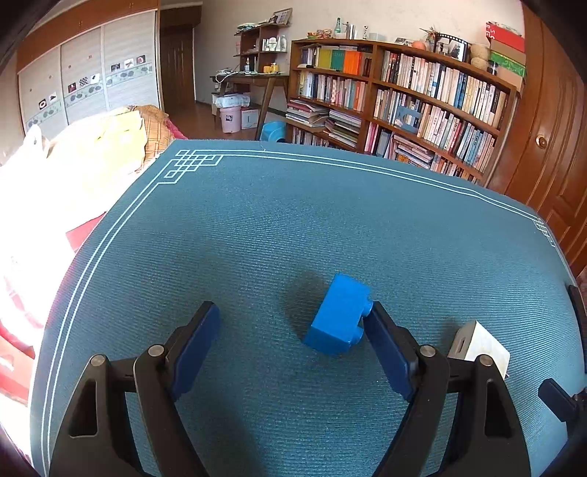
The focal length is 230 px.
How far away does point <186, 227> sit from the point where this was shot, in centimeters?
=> 17.3 cm.
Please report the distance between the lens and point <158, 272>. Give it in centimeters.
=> 14.2 cm.
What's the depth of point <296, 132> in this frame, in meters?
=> 1.760 m.
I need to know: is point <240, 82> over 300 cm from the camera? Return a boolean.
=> False
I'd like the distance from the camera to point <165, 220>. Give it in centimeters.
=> 17.7 cm.
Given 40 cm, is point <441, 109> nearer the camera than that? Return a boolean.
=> False
